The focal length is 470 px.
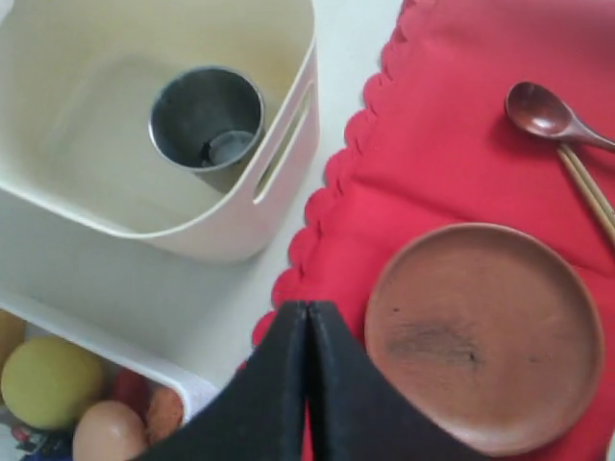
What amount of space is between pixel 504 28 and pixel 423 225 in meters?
0.180

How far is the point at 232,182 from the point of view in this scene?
1.055ft

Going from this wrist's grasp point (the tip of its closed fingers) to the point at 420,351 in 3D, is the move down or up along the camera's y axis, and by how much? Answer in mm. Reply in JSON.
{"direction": "down", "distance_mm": 64}

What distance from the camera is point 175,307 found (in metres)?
0.357

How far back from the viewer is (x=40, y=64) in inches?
14.95

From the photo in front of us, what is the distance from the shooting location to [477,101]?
1.231 ft

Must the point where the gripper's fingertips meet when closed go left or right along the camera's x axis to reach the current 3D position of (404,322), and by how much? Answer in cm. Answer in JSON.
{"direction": "right", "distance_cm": 6.6}

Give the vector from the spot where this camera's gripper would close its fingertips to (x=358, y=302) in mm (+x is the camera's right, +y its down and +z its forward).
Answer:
(37, 35, 220)

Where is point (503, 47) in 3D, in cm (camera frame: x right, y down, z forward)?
(15.9, -13.1, 38.6)

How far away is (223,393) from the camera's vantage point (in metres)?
0.076

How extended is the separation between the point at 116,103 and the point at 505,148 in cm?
32.2

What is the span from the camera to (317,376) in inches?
3.50

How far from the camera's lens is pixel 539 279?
12.74 inches

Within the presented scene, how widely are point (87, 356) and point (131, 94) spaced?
21.9 cm

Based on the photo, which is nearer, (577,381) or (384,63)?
(577,381)

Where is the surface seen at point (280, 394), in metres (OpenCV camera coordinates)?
(-0.004, 0.029, 0.076)

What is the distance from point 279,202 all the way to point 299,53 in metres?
0.102

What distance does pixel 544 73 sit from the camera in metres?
0.376

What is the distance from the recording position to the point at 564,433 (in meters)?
0.301

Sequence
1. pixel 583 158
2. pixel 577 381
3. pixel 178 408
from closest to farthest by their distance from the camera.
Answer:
pixel 178 408 → pixel 577 381 → pixel 583 158

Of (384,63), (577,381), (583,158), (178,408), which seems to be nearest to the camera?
(178,408)

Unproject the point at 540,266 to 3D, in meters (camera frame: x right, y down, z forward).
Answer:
(0.159, 0.039, 0.324)

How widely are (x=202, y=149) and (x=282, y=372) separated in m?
0.308

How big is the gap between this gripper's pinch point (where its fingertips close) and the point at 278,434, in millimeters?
56

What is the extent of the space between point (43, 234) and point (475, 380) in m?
0.342

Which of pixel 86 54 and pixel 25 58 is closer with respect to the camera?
pixel 25 58

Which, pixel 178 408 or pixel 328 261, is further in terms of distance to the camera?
pixel 328 261
